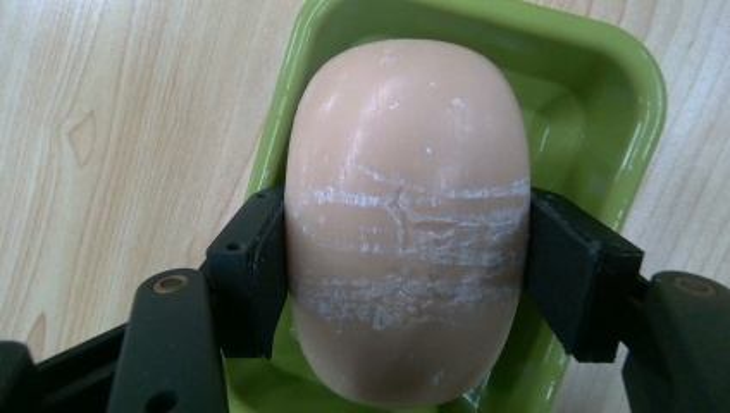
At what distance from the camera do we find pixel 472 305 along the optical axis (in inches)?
2.94

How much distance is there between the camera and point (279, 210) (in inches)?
3.19

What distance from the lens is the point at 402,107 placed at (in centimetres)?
7.0

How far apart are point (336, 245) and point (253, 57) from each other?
92mm

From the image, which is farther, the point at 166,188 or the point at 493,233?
the point at 166,188

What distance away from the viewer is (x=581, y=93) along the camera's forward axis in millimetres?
103

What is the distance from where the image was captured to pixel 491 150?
7.2 cm

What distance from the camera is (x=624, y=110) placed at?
90mm

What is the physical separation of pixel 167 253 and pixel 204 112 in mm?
55

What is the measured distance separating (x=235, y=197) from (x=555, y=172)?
0.357ft

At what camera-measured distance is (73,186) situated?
5.73 inches

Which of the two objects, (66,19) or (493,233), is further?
(66,19)

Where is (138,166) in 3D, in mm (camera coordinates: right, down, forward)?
(-86, -16, 141)

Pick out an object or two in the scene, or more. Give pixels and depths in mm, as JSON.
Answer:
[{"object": "pink soap", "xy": [407, 214], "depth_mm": 70}]

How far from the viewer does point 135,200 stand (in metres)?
0.143

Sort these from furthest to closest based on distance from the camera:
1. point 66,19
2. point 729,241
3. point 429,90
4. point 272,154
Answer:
point 66,19
point 729,241
point 272,154
point 429,90

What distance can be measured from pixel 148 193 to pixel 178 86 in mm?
42

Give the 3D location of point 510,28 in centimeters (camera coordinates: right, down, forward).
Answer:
(3.5, -4.3, 8.8)
